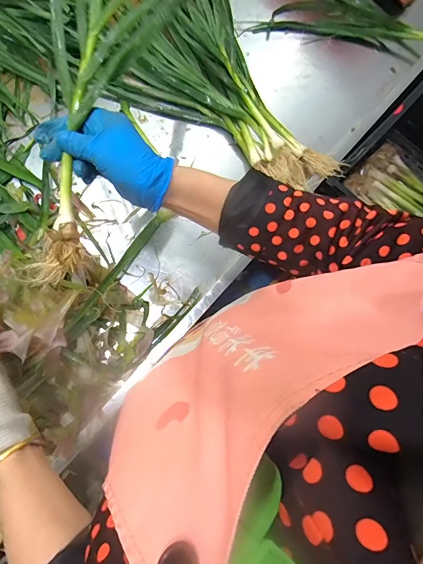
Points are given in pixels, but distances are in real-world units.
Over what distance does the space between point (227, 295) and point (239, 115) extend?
0.313 meters

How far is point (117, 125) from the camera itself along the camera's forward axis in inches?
13.89

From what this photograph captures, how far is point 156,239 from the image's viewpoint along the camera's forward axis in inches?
23.69

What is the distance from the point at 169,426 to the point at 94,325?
11.94 inches

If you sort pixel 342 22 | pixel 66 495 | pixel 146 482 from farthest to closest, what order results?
pixel 342 22
pixel 66 495
pixel 146 482

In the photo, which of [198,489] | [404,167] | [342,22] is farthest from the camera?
[404,167]

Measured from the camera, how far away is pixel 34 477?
329 mm

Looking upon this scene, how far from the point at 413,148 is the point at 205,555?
0.990m

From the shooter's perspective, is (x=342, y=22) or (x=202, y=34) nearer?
(x=202, y=34)

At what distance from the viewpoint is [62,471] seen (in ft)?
1.634

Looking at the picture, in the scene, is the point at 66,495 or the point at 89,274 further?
the point at 89,274

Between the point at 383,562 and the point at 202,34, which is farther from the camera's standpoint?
the point at 202,34

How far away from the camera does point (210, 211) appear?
37.0 cm

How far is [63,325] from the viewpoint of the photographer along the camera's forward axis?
1.596 ft

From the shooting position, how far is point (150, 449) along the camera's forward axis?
25.6cm

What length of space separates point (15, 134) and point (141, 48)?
0.368 m

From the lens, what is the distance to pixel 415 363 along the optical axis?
0.161 meters

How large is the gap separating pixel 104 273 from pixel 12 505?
0.338 m

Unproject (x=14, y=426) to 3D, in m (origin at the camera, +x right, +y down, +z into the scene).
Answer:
(-0.202, 0.145, 0.342)

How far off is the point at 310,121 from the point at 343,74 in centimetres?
11.9

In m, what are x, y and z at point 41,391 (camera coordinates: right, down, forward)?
(-0.251, 0.158, 0.496)

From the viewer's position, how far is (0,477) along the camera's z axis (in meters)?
0.316

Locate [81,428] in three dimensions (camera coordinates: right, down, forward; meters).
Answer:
(-0.195, 0.215, 0.511)
